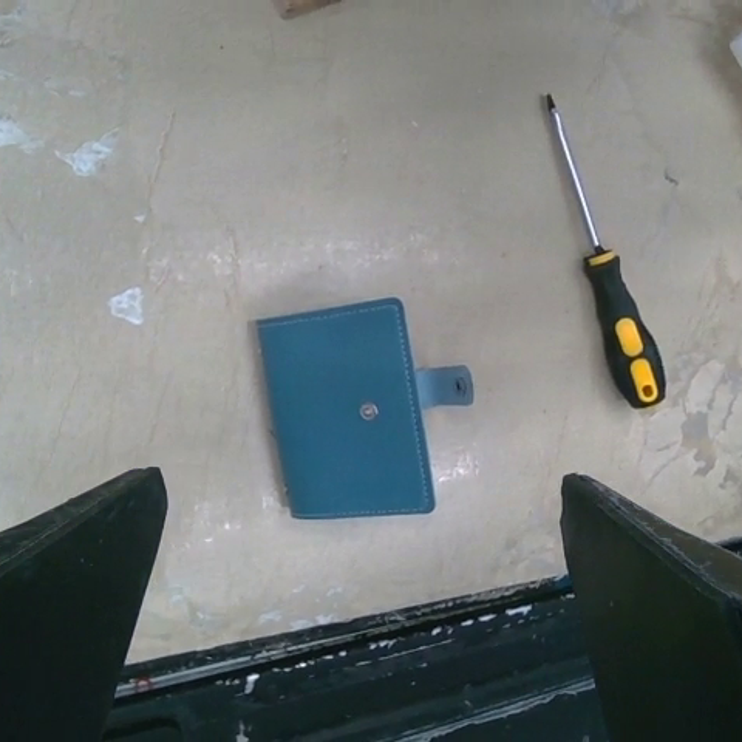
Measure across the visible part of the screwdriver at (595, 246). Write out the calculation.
Actual size ≈ 19.6 cm
Opposite edges: (546, 97), (648, 405)
Apparent size = sqrt((648 - 546)^2 + (405 - 97)^2) = 324 px
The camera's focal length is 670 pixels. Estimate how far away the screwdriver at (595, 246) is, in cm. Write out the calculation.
Distance = focal length * actual size / apparent size = 670 * 19.6 / 324 = 40.5 cm
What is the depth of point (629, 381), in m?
0.408
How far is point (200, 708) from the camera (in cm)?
34.5
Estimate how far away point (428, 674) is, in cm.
39.4
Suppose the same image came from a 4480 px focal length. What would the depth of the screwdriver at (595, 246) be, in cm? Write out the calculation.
Distance = focal length * actual size / apparent size = 4480 * 19.6 / 324 = 271.0 cm
